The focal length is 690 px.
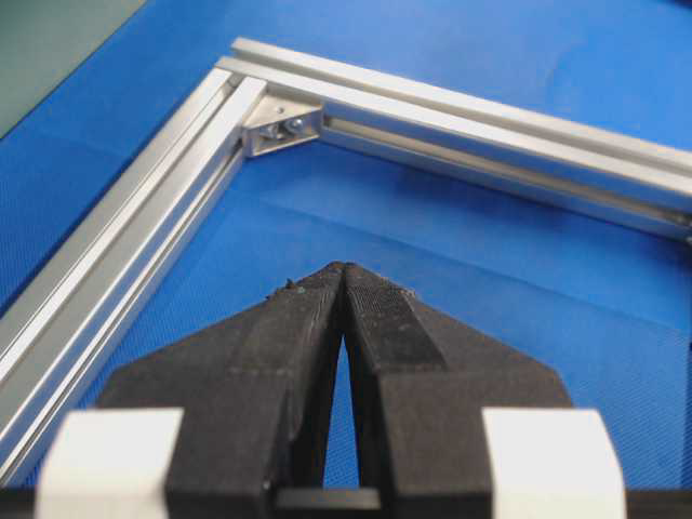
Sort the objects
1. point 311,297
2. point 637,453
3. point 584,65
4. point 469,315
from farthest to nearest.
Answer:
point 584,65 → point 469,315 → point 637,453 → point 311,297

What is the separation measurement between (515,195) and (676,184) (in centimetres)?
6.7

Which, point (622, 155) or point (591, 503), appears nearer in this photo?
point (591, 503)

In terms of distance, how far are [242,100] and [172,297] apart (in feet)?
0.328

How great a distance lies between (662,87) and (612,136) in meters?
0.108

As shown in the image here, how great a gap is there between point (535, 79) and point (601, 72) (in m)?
0.040

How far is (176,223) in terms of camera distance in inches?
11.29

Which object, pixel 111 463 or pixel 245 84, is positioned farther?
pixel 245 84

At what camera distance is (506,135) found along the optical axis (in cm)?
30.0

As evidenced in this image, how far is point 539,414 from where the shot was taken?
0.070 meters

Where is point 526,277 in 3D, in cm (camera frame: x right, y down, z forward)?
(8.0, 0.9, 28.7)

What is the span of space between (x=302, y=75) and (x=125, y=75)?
0.104m

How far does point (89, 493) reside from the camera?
0.206 feet

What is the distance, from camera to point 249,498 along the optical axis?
62 mm

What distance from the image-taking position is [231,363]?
8.2 cm

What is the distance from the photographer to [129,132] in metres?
0.339

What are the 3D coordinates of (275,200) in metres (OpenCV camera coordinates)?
(-0.027, -0.025, 0.312)

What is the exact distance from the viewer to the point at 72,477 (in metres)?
0.064

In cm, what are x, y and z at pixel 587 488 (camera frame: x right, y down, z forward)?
(2.3, 2.1, 6.3)

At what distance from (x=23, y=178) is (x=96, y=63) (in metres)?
0.092

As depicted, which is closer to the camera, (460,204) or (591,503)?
(591,503)

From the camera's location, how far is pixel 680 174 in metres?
0.288

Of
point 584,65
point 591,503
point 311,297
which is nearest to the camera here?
point 591,503
